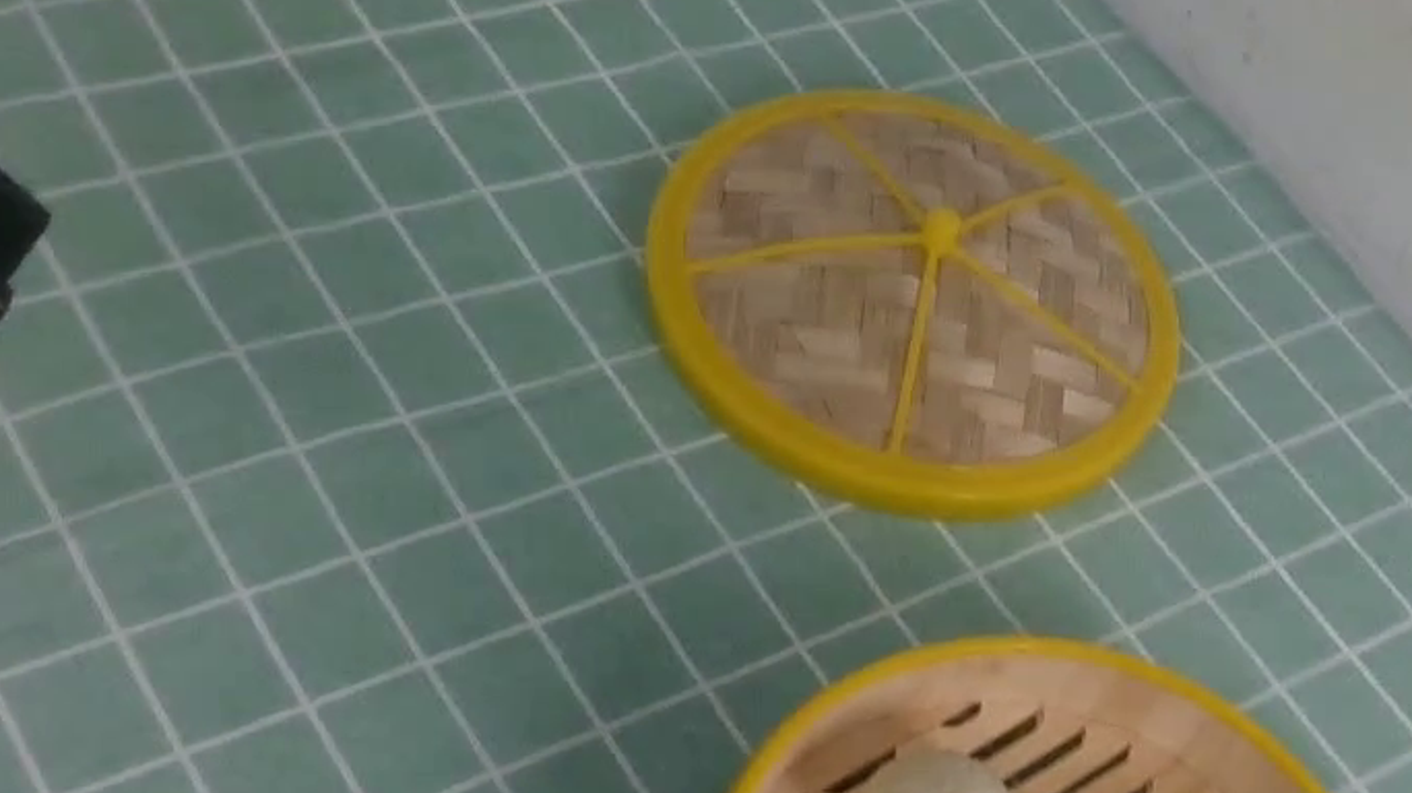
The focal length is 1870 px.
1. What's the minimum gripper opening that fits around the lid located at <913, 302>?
Around 221 millimetres.
